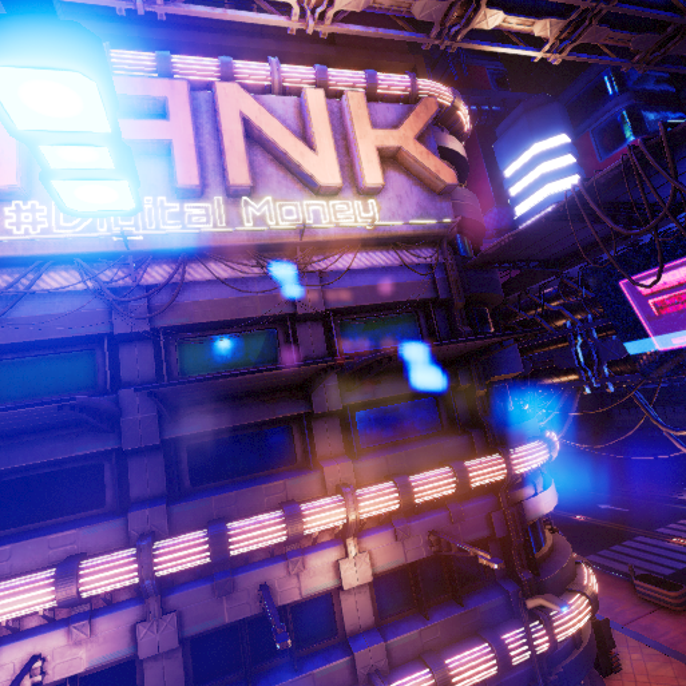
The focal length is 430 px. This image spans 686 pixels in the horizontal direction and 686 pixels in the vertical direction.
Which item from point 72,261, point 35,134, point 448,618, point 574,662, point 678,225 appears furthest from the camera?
point 574,662

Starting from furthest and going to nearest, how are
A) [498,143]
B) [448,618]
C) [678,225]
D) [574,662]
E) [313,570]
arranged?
[498,143], [574,662], [448,618], [313,570], [678,225]

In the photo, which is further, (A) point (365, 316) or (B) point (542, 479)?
(B) point (542, 479)

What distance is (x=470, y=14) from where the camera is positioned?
13.8m

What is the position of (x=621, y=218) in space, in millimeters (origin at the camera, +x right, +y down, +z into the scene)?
(8339, -3758, 12597)

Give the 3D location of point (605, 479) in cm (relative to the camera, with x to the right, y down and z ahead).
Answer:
(2472, 1275, 4120)

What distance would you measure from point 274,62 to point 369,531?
49.1 ft

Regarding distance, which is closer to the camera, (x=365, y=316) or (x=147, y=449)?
(x=147, y=449)

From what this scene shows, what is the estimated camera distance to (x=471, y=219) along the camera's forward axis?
16225 mm

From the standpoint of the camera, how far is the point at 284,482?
39.6 ft

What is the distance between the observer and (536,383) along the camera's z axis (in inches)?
819

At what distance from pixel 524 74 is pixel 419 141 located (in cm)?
7414

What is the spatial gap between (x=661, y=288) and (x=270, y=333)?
12.2 meters

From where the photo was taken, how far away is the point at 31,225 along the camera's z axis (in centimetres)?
1040

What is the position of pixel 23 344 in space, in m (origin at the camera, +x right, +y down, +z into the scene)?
(-8.16, 0.00, 10.97)

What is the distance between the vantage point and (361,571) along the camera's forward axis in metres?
12.1

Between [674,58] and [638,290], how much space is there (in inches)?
1837

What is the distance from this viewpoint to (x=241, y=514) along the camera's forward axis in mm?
11623

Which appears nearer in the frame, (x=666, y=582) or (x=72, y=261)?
(x=72, y=261)

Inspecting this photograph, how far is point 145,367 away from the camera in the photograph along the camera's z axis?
39.2 ft

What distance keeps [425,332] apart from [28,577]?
12271 millimetres

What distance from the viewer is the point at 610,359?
1615 cm

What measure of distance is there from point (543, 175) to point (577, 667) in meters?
45.7
